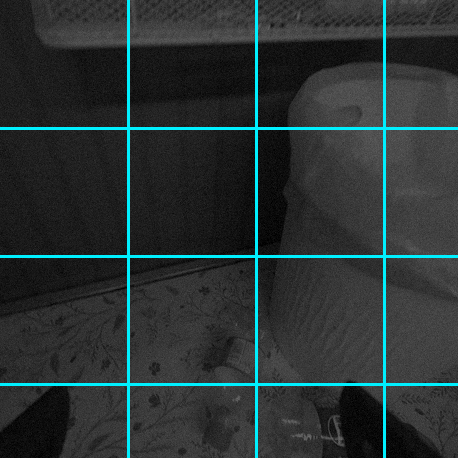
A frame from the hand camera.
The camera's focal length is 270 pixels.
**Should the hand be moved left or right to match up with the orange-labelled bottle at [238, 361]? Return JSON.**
{"answer": "right"}

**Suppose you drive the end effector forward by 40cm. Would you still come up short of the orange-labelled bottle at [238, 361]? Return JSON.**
{"answer": false}

